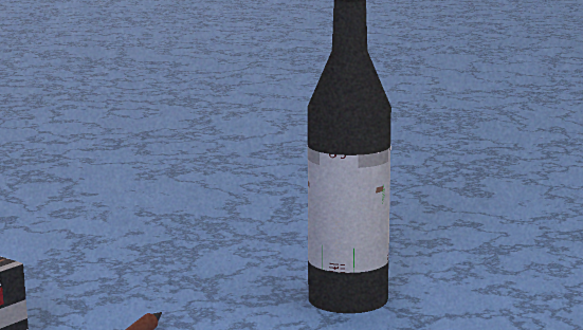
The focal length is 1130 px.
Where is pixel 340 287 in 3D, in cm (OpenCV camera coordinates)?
(4.4, 11.2, 103.0)

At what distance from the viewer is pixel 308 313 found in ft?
3.399

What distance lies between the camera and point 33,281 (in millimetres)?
1124

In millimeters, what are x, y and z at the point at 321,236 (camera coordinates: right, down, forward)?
(27, 65, 1027)

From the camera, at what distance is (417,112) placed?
6.208 ft

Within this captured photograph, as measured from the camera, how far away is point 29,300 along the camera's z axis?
42.30 inches

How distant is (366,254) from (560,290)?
207 mm

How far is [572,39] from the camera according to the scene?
2.693m

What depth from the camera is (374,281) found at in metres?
1.035

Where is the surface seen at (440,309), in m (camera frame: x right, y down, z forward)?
(0.138, 0.134, 1.043)

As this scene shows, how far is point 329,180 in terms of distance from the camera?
1.008 m

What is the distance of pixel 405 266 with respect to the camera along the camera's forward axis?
115.8 cm

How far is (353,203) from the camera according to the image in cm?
100.8
